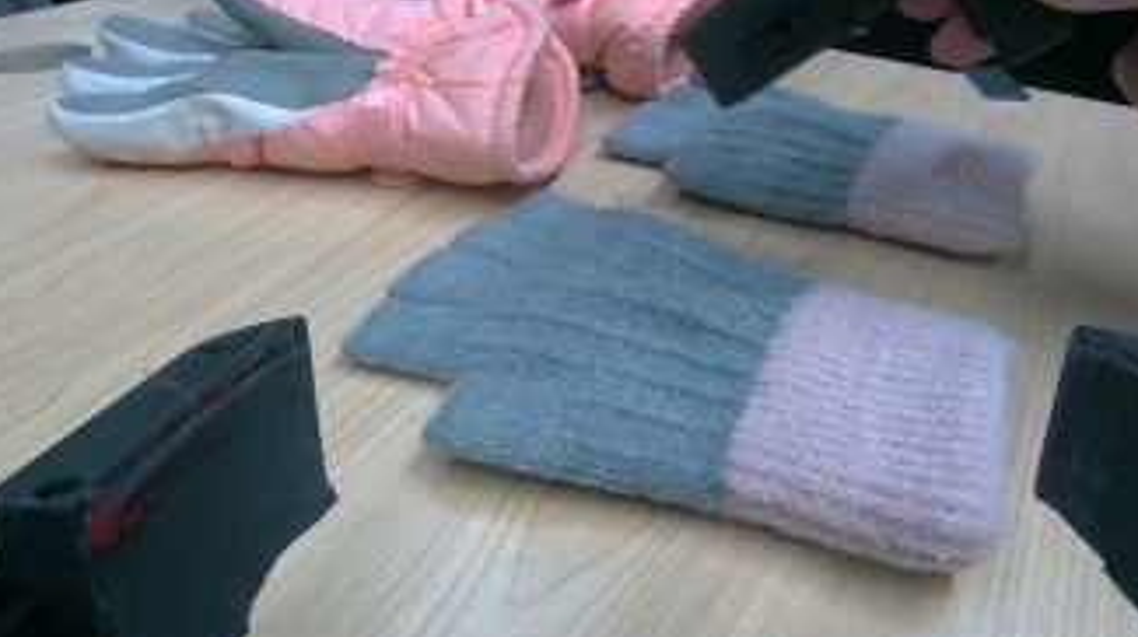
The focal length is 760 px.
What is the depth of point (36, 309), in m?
0.211
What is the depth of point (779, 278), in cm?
20.9
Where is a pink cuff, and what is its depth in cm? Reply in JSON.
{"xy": [873, 425], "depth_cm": 15.3}
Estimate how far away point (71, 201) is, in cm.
26.1
